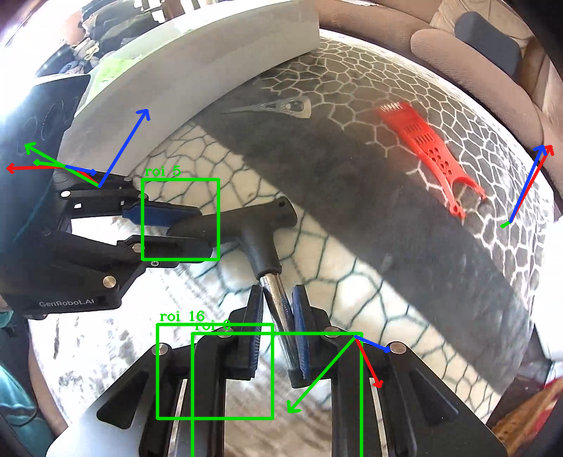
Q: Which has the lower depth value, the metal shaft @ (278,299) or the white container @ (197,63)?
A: The metal shaft
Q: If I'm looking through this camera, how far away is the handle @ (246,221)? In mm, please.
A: 139 mm
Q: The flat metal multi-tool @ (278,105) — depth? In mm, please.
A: 210 mm
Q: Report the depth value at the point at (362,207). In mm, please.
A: 159 mm
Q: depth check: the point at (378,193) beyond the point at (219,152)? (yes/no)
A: No
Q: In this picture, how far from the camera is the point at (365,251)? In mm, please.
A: 147 mm
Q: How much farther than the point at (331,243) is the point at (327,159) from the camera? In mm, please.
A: 26 mm
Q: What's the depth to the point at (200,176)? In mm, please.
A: 186 mm
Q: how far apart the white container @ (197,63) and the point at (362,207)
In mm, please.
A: 214 mm
